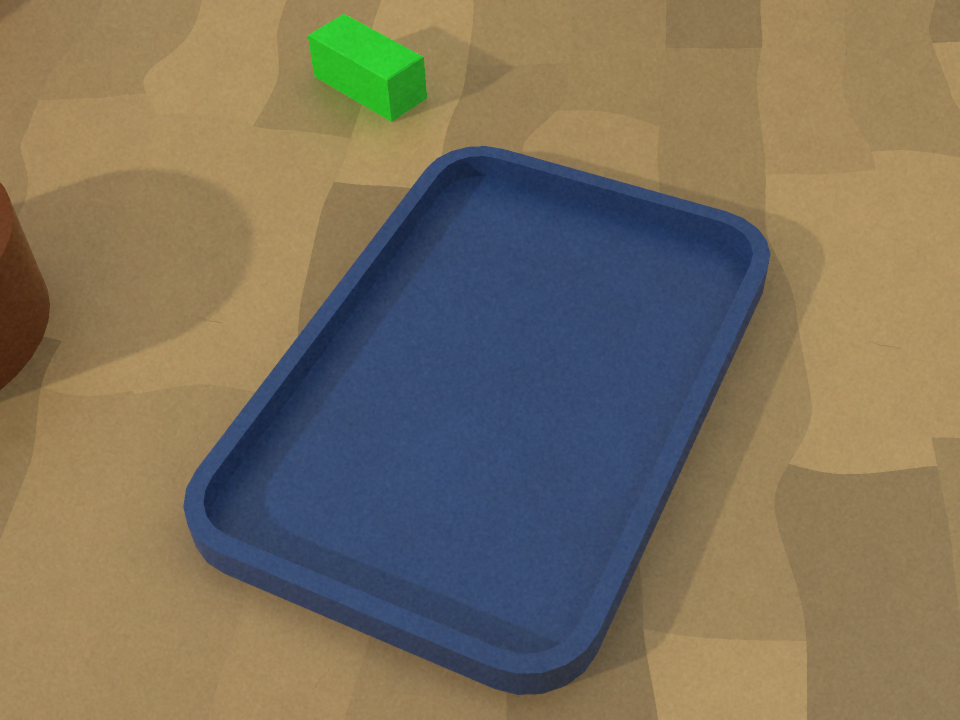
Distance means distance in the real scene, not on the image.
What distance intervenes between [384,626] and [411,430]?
0.279 ft

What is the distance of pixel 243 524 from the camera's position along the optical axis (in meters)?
0.43

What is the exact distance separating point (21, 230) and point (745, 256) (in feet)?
0.94

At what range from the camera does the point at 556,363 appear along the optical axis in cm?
47.8

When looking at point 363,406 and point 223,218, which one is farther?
point 223,218

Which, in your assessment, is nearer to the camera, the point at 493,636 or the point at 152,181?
the point at 493,636

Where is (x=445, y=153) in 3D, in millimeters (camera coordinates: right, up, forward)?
(-16, 93, 567)

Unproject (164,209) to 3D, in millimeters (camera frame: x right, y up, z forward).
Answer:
(-138, 66, 548)

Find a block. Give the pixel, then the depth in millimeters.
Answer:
(368, 67), 570 millimeters

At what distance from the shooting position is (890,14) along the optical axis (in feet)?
2.05

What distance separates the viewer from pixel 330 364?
0.48m

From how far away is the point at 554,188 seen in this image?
1.769 feet

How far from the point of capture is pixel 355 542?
42.8cm

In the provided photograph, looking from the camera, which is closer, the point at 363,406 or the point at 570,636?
the point at 570,636

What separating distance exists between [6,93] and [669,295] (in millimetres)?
339

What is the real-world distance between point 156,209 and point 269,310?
0.08 meters

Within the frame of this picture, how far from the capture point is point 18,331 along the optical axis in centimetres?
48.1

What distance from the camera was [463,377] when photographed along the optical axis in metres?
0.47
